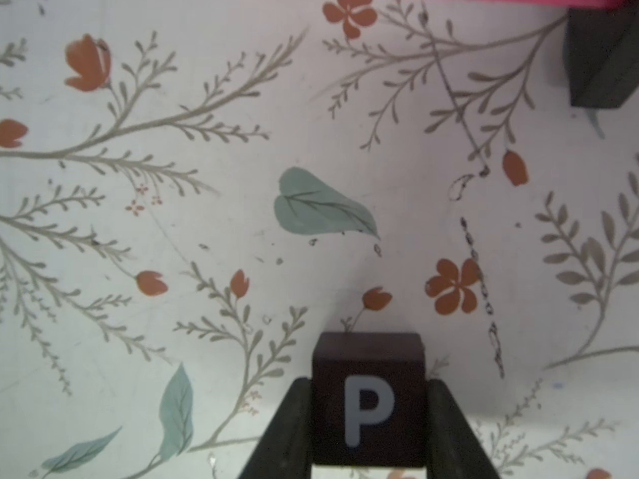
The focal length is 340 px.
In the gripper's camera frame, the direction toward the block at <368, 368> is up.
